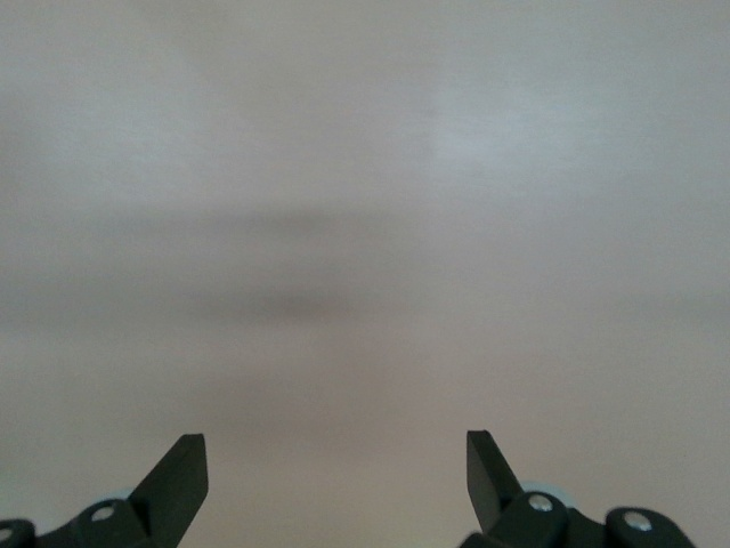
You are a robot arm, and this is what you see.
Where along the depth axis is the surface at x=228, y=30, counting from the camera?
47.3 centimeters.
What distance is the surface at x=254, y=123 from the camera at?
49.3 centimeters.
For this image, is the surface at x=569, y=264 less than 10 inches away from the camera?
No.
